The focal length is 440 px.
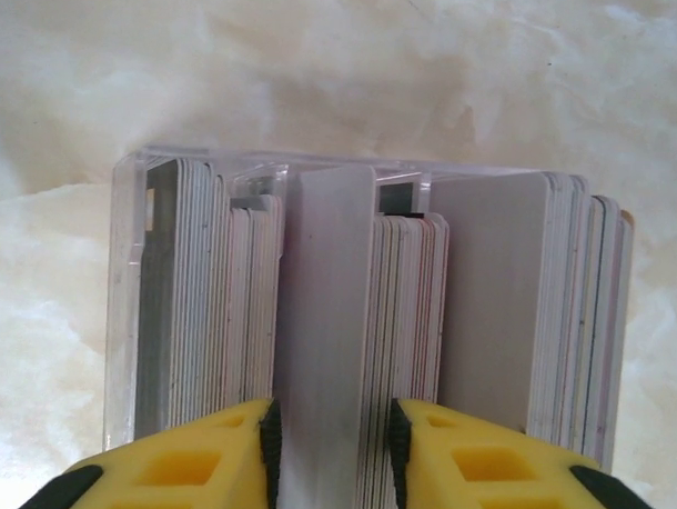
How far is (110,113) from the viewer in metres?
0.140

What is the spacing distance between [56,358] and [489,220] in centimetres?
14.0

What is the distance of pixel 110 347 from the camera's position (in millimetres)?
144

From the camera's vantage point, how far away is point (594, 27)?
172 millimetres

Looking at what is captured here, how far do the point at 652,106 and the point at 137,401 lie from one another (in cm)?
21.6

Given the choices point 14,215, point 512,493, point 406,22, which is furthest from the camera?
point 406,22

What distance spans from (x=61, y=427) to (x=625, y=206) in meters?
0.227

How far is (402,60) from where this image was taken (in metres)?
0.158

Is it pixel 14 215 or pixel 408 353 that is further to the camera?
pixel 14 215

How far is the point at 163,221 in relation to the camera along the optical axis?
0.095 meters

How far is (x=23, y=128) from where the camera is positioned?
5.33 inches

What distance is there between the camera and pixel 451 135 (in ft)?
0.535

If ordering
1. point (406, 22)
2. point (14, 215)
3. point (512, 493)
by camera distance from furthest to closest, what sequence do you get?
point (406, 22) > point (14, 215) > point (512, 493)

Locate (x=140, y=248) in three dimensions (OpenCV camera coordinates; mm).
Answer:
(-48, -1, 106)

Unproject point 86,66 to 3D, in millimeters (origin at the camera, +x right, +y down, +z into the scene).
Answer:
(-81, -60, 138)

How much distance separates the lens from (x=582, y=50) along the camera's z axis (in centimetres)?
17.2

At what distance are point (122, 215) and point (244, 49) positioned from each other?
6.9 cm

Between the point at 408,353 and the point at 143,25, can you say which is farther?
the point at 143,25

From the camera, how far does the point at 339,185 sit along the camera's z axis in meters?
0.094

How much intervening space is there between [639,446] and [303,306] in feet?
0.588

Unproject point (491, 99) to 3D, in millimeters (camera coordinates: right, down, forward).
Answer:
(58, -59, 165)

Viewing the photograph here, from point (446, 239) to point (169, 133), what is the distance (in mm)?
101
